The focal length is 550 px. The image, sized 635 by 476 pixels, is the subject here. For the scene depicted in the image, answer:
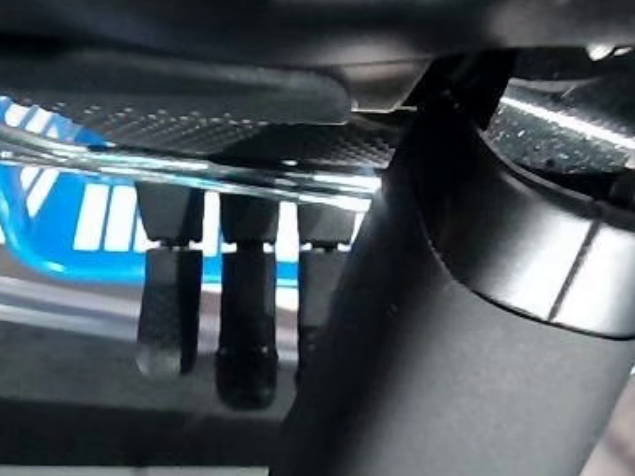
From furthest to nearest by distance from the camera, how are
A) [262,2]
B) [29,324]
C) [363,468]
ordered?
[29,324]
[363,468]
[262,2]

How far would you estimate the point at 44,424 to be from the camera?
0.761m

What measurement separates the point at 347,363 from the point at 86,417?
2.715ft

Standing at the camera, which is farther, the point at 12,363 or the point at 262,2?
the point at 12,363

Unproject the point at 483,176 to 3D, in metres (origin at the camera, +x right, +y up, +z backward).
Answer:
(0.019, 0.007, -0.064)

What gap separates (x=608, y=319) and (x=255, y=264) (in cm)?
12.4

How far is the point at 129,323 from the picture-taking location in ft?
2.311

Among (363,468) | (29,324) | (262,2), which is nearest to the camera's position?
(262,2)

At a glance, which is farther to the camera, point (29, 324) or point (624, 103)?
point (29, 324)

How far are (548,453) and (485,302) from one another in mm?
24

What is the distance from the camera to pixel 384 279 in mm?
71

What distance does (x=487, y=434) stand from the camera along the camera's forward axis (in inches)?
2.73

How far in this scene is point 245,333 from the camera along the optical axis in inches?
6.75

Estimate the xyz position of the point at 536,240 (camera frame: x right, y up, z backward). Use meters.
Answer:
(0.024, 0.000, -0.062)

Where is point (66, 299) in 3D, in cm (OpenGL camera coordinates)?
(-31.3, -7.7, -66.7)

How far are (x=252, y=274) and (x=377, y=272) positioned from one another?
10.7cm

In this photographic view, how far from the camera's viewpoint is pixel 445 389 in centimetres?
6.8

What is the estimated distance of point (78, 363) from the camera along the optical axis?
0.716 metres

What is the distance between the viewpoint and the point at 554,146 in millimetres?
69

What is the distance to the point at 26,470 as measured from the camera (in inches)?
30.61

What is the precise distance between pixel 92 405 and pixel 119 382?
0.201 feet
